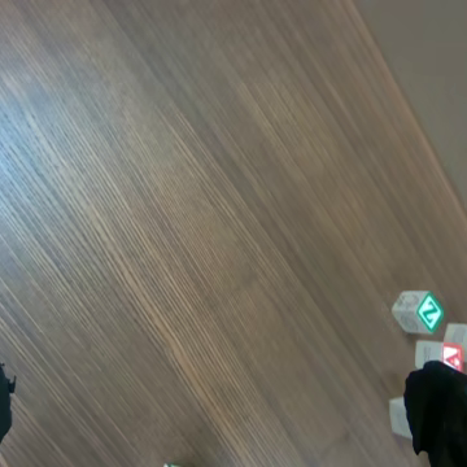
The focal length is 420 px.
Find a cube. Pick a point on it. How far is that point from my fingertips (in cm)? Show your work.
Where the fingertips would meet: at (211, 383), depth ≈ 9.5 cm
Cube: at (418, 313), depth ≈ 39.0 cm
Forward = object depth − fingertip depth = 39.0 − 9.5 = 29.5 cm
Right of the fingertips ≈ 18.9 cm
Down from the fingertips ≈ 3.9 cm
Total distance = √(forward² + right² + down²) = √(29.5² + 18.9² + 3.9²) = 35.3 cm
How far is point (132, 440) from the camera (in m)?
0.296
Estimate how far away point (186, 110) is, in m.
0.354
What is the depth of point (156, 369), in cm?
31.1
